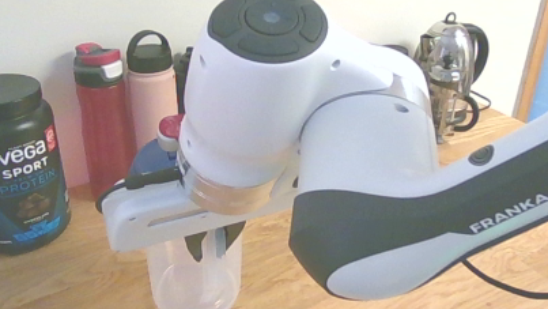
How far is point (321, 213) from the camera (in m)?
0.31
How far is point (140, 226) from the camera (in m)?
0.43
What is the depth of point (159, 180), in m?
0.41
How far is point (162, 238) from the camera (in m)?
0.47
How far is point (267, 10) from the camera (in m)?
0.32
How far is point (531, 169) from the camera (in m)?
0.27
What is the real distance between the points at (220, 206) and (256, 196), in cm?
2.8
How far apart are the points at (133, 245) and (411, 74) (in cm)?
27.6
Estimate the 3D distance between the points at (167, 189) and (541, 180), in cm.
28.1
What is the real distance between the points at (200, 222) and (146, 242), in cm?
4.9
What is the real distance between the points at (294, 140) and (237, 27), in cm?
9.2
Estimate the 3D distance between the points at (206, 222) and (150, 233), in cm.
4.9
